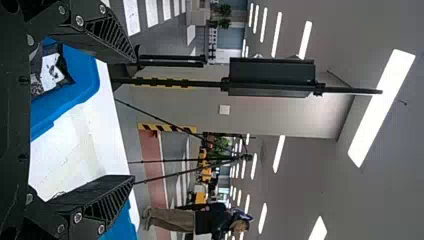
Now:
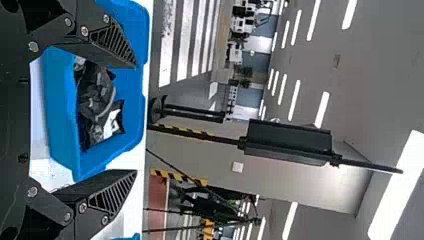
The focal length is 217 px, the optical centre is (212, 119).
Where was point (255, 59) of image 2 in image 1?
out of view
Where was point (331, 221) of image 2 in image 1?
[316, 147]
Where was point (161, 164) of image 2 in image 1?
[147, 117]
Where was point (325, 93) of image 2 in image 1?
[308, 23]
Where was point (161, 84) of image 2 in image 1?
[130, 32]
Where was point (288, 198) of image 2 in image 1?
[276, 132]
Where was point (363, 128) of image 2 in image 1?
[346, 55]
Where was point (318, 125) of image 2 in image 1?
[301, 56]
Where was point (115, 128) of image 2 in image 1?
[59, 77]
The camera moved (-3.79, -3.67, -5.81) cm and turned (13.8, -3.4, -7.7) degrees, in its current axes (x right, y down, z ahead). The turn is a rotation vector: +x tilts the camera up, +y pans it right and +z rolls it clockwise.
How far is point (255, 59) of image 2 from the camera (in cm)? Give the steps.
Same point in image 1: out of view, so can't triangulate
Estimated depth ~ 990.9 cm
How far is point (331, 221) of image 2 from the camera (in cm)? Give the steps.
Same point in image 1: (316, 147)
Lens distortion: small
Without the rotation = (316, 147) rotated by (-13.8, 3.4, 7.7) degrees = (332, 221)
Shift in x = 332 - 331 = 1 px, too small to triangulate
Estimated depth ~ 320.3 cm
